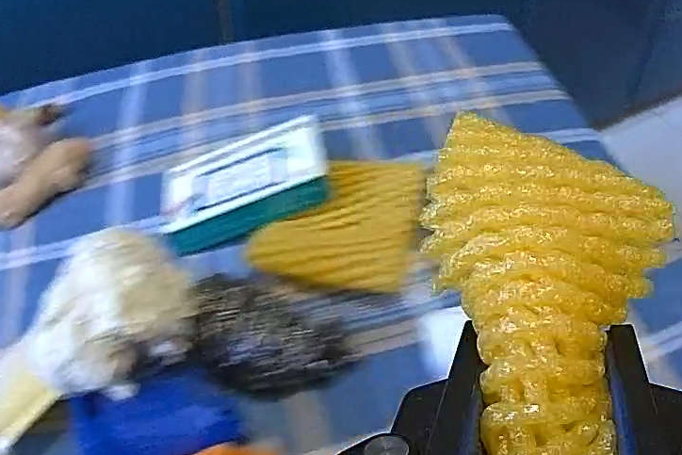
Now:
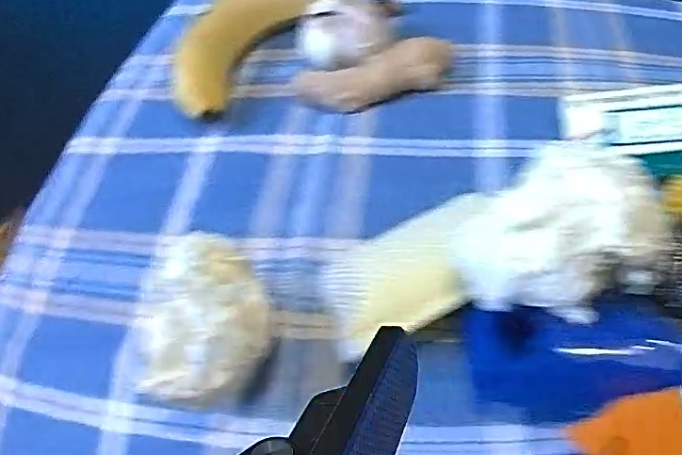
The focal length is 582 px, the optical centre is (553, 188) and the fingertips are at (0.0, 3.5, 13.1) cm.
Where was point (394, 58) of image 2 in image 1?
[40, 168]
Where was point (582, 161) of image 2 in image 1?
[89, 253]
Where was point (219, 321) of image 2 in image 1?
out of view
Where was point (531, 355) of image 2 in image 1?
[97, 433]
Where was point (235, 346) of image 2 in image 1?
out of view
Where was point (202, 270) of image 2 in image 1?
out of view
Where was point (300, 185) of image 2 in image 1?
out of view
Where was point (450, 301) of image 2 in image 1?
[50, 395]
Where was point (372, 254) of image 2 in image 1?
[4, 362]
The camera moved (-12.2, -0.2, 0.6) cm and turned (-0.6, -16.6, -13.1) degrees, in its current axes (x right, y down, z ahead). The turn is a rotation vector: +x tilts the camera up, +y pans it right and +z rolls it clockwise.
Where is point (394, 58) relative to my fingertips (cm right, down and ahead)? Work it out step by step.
Same point in image 1: (40, 168)
Lens distortion: too large to triangulate
Depth ≈ 30.4 cm
Right of the camera ≈ -8.7 cm
Down from the camera ≈ -7.1 cm
Offset = (right, down, depth) - fingertips = (-8.7, -7.1, 30.4) - (0.0, 3.5, 13.1) = (-8.7, -10.6, 17.3) cm
If I closed now, would that point be between the fingertips? no
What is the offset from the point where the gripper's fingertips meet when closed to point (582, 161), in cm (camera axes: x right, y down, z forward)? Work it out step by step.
Same point in image 1: (89, 253)
Lens distortion: too large to triangulate
Depth ≈ 18.6 cm
Right of the camera = (x - centre x) * depth / focal length = (582 - 553) * 18.6 / 582 = 0.9 cm
Down from the camera = (y - centre y) * depth / focal length = (161 - 188) * 18.6 / 582 = -0.9 cm
Offset = (right, down, depth) - fingertips = (0.9, -0.9, 18.6) - (0.0, 3.5, 13.1) = (0.9, -4.4, 5.5) cm
If I closed now, would that point be between the fingertips? no
